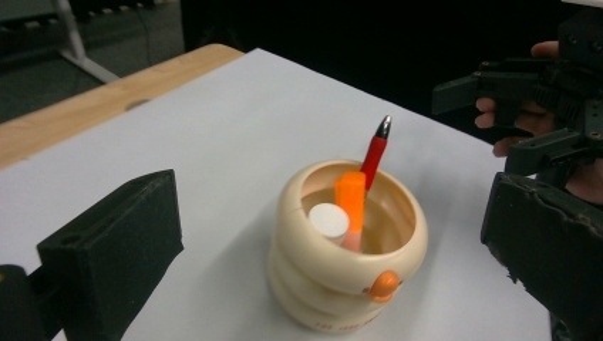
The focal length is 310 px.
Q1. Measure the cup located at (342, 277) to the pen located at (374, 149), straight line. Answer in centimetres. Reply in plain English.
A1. From the cup located at (342, 277) to the pen located at (374, 149) it is 8.9 centimeters.

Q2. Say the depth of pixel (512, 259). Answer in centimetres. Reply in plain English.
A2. In this image, the depth of pixel (512, 259) is roughly 7.8 centimeters.

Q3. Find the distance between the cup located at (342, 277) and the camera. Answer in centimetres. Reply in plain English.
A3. In camera coordinates, the cup located at (342, 277) has a depth of 17.7 centimeters.

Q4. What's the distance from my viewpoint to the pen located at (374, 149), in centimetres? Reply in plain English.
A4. As far as I can tell, the pen located at (374, 149) is 21.5 centimeters from the camera.

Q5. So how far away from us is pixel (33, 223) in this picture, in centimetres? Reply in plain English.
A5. The camera sees pixel (33, 223) at a depth of 25.8 centimeters.

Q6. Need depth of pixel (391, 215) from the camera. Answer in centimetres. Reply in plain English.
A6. From the viewpoint of this photo, pixel (391, 215) is 22.8 centimeters away.

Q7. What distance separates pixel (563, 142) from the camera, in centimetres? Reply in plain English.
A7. Pixel (563, 142) is at a depth of 18.8 centimeters.

